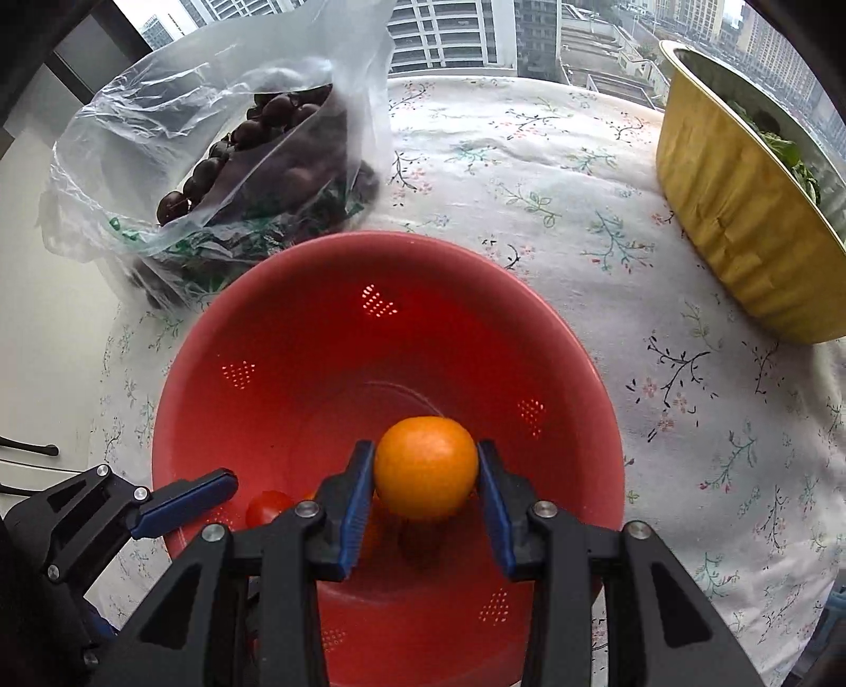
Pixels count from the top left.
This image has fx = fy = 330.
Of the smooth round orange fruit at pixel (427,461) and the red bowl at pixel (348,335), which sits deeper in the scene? The red bowl
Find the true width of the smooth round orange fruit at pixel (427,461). Roughly 3.5 cm
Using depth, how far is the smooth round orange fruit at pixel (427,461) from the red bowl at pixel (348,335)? Roughly 7.6 cm
